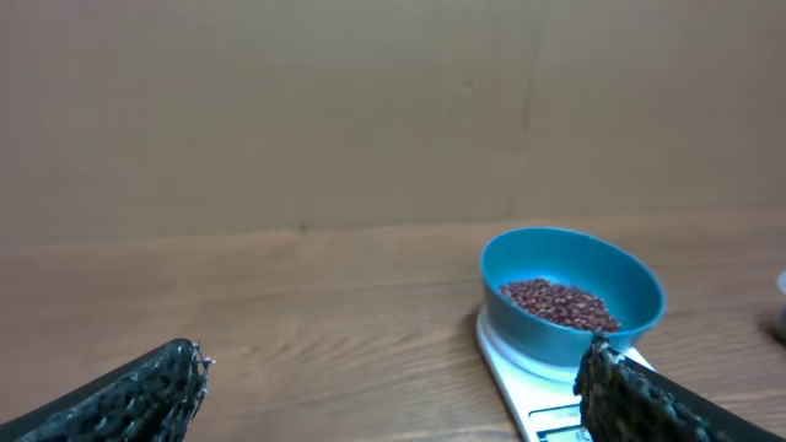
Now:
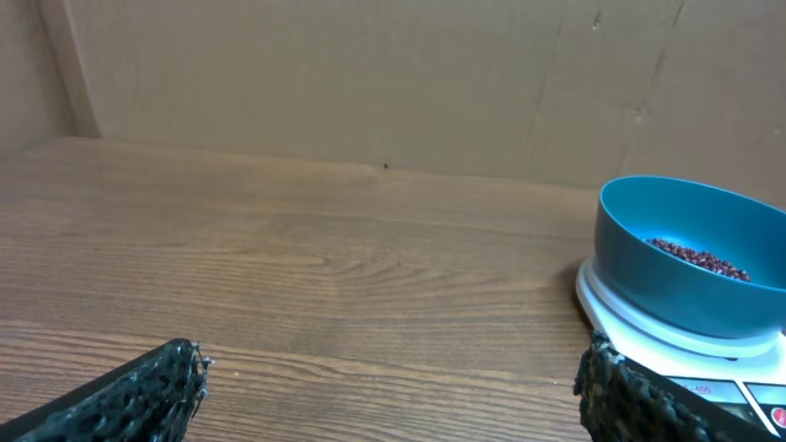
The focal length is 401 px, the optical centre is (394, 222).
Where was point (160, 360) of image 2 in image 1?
on the gripper
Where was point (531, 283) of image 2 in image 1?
[440, 334]
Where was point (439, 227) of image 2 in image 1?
[356, 290]
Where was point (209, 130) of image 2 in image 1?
[117, 218]
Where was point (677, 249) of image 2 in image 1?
[551, 288]
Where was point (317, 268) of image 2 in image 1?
[245, 358]
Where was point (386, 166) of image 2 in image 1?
[304, 228]
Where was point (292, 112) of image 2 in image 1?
[202, 191]
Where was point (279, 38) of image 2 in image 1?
[178, 126]
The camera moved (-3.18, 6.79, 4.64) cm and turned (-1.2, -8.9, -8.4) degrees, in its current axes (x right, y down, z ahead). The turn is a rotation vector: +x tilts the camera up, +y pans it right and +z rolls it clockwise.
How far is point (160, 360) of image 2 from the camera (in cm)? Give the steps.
Same point in image 1: it moves with the camera, so can't triangulate
Depth by eye ≈ 8.1 cm
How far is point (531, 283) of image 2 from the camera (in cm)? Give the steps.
Same point in image 1: (440, 334)
Lens distortion: small
Without the rotation = (440, 334) rotated by (1.2, 8.9, 8.4) degrees = (487, 338)
Disparity in y = 338 − 283 = 55 px
Pixels from centre = 338 − 222 = 116 px
Depth = (focal length × move down − pixels from centre × move ahead) / disparity = (401 × 6.79 − 116 × 4.64) / 55 = (2722.79 − 538.24) / 55 = 2184.55 / 55 = 39.7 cm
